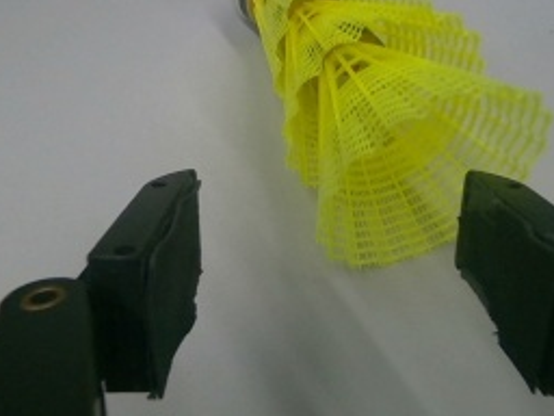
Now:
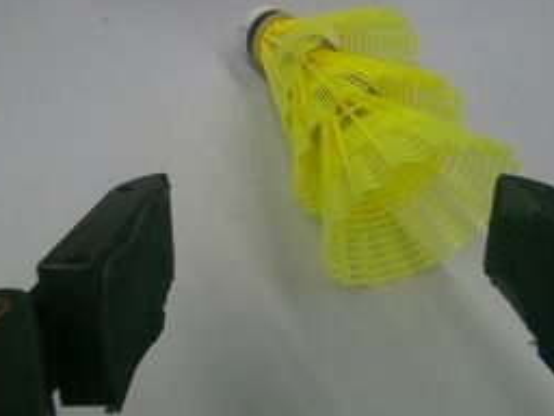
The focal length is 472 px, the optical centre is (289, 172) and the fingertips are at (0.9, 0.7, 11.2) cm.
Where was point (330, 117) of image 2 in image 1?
[323, 75]
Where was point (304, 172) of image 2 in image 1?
[302, 140]
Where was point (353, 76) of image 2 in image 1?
[346, 24]
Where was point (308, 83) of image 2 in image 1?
[300, 37]
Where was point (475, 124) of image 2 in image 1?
[500, 72]
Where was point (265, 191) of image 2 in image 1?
[264, 166]
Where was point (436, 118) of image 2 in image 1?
[451, 66]
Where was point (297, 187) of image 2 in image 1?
[292, 157]
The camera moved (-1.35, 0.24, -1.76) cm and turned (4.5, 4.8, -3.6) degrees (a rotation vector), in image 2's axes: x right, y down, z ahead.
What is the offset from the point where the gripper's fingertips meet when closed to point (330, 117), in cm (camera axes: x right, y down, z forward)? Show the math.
Match in image 1: (323, 75)
Lens distortion: small
Corrected for the turn = (323, 75) rotated by (-4.5, -4.8, 3.6) degrees = (288, 114)
Shift in x = 288 - 330 = -42 px
Pixels from centre = 288 - 289 = -1 px
Depth = (focal length × move right - pixels from centre × move ahead) / shift = (472 × (-1.35) - (-1) × (-1.76)) / (-42) = (-637.2 - 1.76) / (-42) = -638.96 / (-42) = 15.2 cm
Right of the camera = (x - centre x) × depth / focal length = (330 - 289) × 15.2 / 472 = 1.3 cm
Down from the camera = (y - centre y) × depth / focal length = (117 - 172) × 15.2 / 472 = -1.8 cm
From the fingertips = (right, down, depth) - fingertips = (1.3, -1.8, 15.2) - (0.9, 0.7, 11.2) = (0.4, -2.5, 4.0) cm
Is that point where the fingertips would close? no
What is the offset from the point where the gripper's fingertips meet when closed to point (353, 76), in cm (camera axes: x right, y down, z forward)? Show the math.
Match in image 1: (346, 24)
Lens distortion: small
Corrected for the turn = (346, 24) rotated by (-4.5, -4.8, 3.6) degrees = (313, 67)
Shift in x = 313 - 353 = -40 px
Pixels from centre = 313 - 289 = 24 px
Depth = (focal length × move right - pixels from centre × move ahead) / shift = (472 × (-1.35) - 24 × (-1.76)) / (-40) = (-637.2 - (-42.24)) / (-40) = -594.96 / (-40) = 14.9 cm
Right of the camera = (x - centre x) × depth / focal length = (353 - 289) × 14.9 / 472 = 2.0 cm
Down from the camera = (y - centre y) × depth / focal length = (76 - 172) × 14.9 / 472 = -3.0 cm
From the fingertips = (right, down, depth) - fingertips = (2.0, -3.0, 14.9) - (0.9, 0.7, 11.2) = (1.1, -3.7, 3.7) cm
Is that point where the fingertips would close? no
